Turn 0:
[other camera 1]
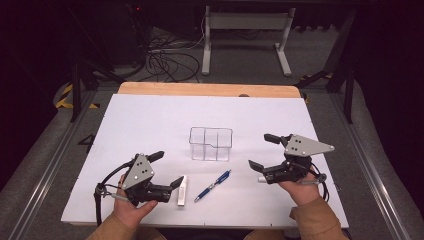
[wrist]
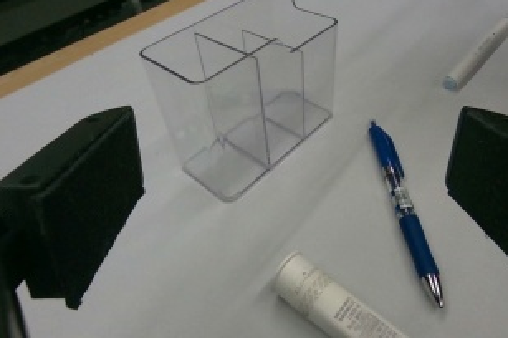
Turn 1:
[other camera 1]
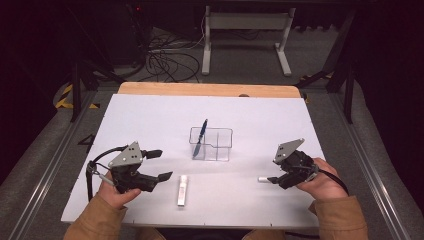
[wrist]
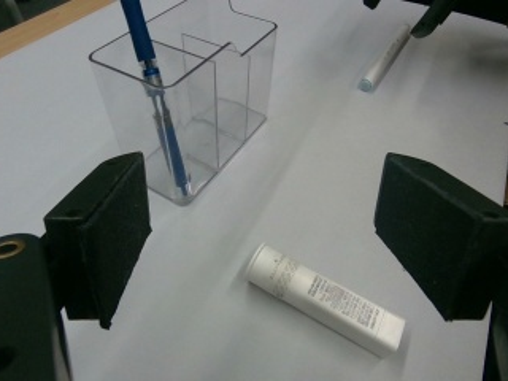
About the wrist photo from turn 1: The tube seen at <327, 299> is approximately 1 inch in width.
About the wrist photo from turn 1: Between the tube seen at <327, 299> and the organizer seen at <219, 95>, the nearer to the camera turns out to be the tube.
